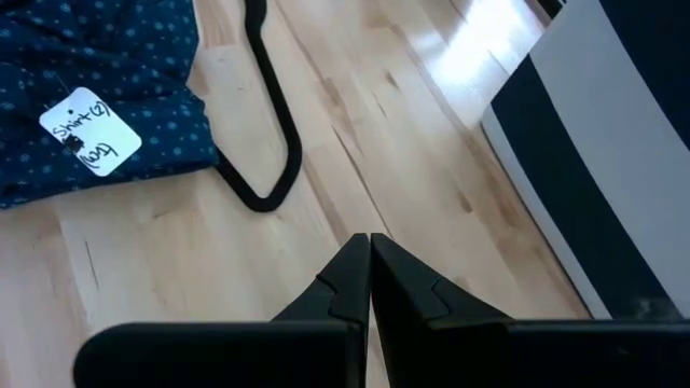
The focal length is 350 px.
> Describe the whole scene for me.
A dark blue patterned fabric item with a handwritten white label lies at the upper left on a light wood surface, with a black hanger-like loop sticking out beside it. A navy and white striped object sits on the right. The dark gripper fingers come in from the bottom edge.
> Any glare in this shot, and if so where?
Yes, there's a bright patch of glare on the wood surface near the top right.
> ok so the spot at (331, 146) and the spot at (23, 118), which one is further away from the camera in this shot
The spot at (331, 146).
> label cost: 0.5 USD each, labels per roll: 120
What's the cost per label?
Each label costs 0.5 USD.
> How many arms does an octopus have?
An octopus has eight arms.
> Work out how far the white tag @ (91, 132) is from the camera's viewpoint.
22.2 centimetres.
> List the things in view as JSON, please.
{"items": ["dark blue patterned fabric", "white handwritten label", "black hanger-like loop", "navy and white striped object", "light wood surface", "black gripper fingers"]}
